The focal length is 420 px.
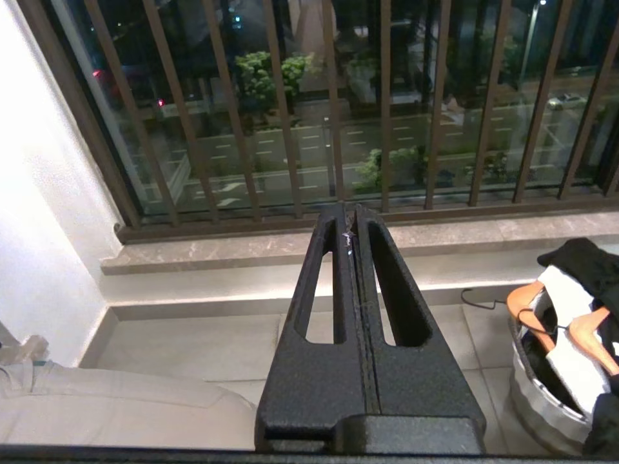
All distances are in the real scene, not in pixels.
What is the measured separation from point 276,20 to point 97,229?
75.8 centimetres

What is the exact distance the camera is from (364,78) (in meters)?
1.008

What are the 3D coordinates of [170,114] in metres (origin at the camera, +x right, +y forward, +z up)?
(-0.359, 1.090, 0.306)

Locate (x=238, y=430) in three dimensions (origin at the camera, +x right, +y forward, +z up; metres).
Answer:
(-0.089, 0.523, -0.249)

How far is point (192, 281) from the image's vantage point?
1.328 meters

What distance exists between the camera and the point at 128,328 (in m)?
1.399

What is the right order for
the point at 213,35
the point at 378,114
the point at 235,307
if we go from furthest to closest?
1. the point at 235,307
2. the point at 378,114
3. the point at 213,35

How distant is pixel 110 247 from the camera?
1255mm

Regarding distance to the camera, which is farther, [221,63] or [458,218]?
[458,218]

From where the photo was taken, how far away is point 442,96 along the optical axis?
3.363ft

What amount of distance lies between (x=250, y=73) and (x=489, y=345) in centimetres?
99.2

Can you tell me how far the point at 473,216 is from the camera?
47.70 inches

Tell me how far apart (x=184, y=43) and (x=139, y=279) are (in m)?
0.732

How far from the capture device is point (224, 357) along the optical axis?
127.9 centimetres

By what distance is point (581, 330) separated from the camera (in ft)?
2.729

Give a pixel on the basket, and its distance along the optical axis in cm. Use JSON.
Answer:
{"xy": [533, 394], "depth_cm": 82.5}

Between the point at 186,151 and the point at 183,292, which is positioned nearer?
the point at 186,151

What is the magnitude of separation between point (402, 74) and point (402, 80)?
0.014m
